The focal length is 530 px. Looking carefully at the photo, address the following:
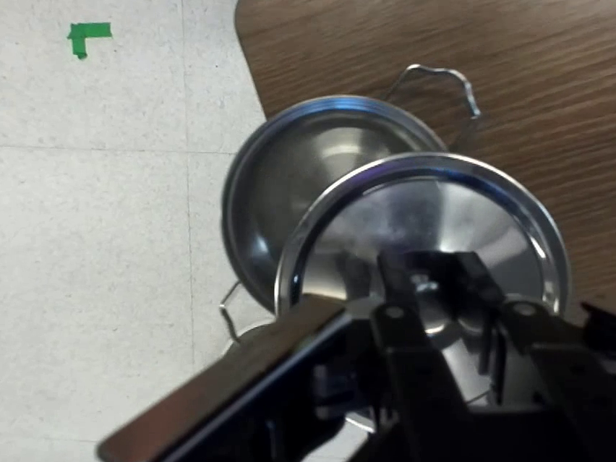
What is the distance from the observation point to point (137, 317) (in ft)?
3.525

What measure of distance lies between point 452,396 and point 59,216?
1069 millimetres

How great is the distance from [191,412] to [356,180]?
0.106 meters

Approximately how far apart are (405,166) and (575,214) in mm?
101

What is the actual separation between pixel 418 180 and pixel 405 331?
0.253ft

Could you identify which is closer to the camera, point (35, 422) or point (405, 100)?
point (405, 100)

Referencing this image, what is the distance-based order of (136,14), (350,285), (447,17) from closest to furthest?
(350,285) < (447,17) < (136,14)

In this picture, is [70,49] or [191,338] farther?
[191,338]

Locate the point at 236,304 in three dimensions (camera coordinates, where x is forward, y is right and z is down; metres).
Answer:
(1.030, -0.135, 0.142)

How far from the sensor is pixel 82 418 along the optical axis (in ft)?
3.771

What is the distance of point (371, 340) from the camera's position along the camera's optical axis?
120 millimetres

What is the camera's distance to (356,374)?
116 millimetres

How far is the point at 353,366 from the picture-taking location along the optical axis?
113 millimetres

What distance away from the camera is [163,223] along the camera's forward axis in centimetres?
101.8

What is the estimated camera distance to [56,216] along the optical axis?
1.040 meters

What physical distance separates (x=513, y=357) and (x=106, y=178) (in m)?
0.998

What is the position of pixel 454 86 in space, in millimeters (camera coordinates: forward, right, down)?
(226, 64, -63)

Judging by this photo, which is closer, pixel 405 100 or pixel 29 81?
pixel 405 100

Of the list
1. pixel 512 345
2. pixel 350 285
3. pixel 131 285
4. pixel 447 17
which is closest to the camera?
pixel 512 345

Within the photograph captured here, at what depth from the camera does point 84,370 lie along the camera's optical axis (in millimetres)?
1118

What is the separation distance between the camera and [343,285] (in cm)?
18.7

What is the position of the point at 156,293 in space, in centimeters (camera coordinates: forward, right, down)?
(105.7, -29.3, 12.3)

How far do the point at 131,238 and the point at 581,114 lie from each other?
931mm
